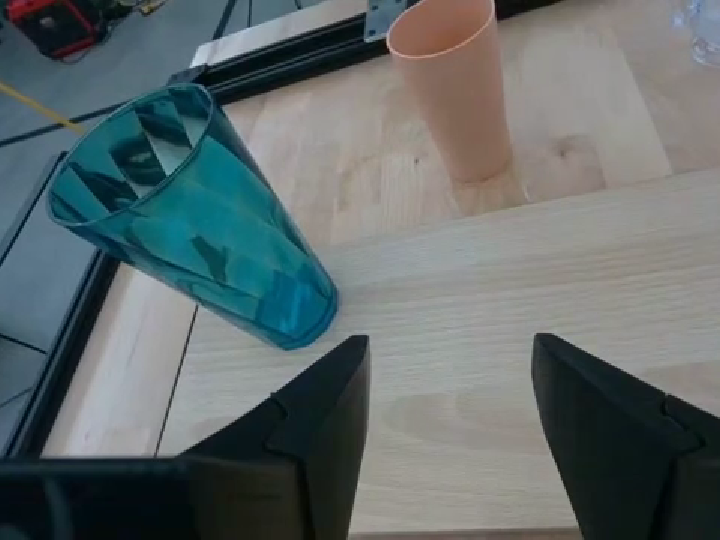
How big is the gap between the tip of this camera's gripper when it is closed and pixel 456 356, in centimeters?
17.8

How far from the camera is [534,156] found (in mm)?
397

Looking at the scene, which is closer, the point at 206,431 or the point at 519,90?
the point at 206,431

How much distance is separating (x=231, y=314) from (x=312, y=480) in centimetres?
23.1

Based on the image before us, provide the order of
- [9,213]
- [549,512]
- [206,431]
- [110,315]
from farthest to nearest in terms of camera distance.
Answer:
1. [9,213]
2. [110,315]
3. [206,431]
4. [549,512]

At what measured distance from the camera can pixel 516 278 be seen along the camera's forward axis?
0.29 m

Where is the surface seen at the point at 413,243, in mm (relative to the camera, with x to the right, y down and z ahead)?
(38, -18, 341)

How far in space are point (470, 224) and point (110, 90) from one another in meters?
3.38

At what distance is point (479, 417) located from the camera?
10.02 inches

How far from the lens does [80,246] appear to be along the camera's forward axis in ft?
7.31

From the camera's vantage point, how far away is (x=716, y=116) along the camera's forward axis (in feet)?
1.14

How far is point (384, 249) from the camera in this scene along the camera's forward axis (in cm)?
34.8

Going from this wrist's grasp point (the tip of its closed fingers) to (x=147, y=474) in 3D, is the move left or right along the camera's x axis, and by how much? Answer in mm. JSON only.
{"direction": "left", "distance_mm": 37}

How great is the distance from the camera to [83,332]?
1.630 feet

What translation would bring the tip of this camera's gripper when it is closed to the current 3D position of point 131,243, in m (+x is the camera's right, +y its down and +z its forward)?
(-0.119, -0.032, 0.112)

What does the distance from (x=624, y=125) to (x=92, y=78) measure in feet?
12.18

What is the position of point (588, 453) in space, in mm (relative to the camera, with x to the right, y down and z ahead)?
(38, 30, 76)

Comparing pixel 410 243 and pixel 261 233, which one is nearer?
pixel 261 233

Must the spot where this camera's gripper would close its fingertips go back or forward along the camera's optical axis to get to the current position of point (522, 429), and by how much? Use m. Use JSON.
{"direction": "forward", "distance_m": 0.134}

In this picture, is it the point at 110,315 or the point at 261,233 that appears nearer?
the point at 261,233

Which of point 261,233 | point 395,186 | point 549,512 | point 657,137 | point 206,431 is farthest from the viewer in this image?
point 395,186

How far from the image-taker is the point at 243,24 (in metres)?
3.04

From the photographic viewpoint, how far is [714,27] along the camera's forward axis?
0.40 meters

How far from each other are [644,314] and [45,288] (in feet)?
7.85

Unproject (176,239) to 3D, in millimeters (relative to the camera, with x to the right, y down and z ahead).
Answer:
(-81, -14, 226)

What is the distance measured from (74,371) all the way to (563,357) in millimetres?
500

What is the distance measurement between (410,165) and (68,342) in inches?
14.24
